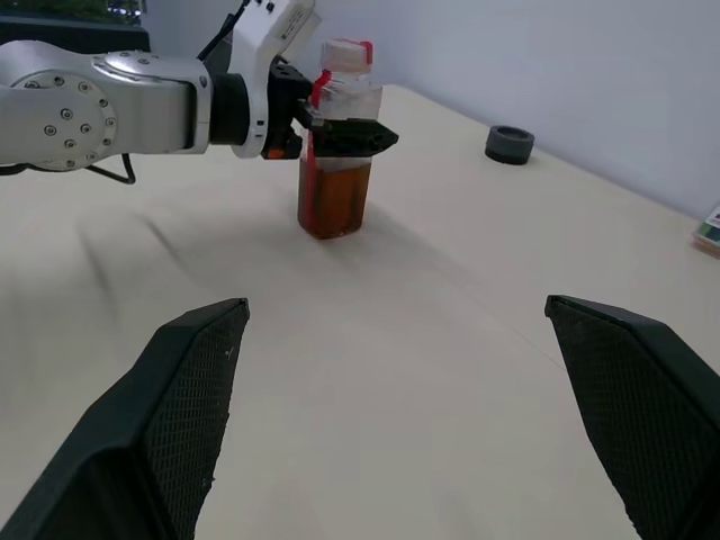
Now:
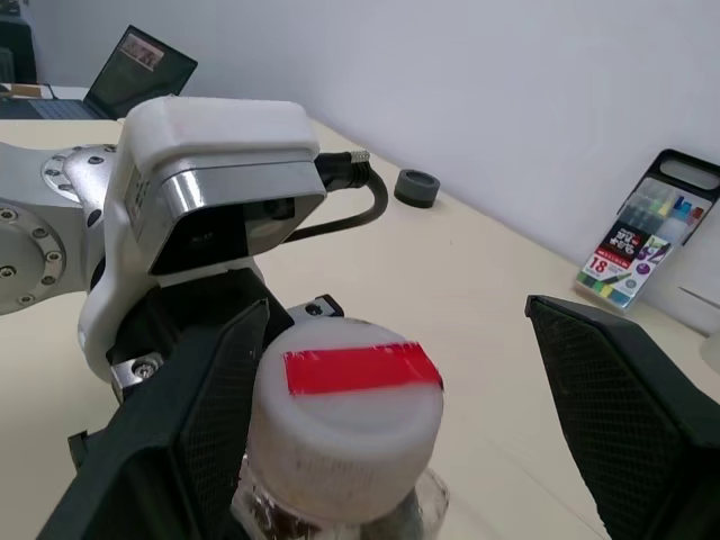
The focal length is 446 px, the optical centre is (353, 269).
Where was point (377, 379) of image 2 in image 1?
moved
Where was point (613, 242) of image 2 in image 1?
out of view
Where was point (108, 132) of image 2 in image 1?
hidden
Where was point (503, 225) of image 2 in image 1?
[607, 180]
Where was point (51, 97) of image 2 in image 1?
hidden
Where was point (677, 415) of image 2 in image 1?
on the gripper
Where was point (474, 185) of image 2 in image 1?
[573, 138]
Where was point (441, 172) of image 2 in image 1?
[536, 128]
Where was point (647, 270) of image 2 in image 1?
out of view
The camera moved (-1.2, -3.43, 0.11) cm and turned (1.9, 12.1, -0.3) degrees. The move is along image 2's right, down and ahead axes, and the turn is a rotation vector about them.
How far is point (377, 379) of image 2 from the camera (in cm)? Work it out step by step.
Same point in image 1: it moved, so can't triangulate
Depth by eye: about 9.7 cm
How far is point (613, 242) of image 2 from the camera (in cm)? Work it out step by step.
Same point in image 1: out of view, so can't triangulate
Depth by eye: about 53.8 cm
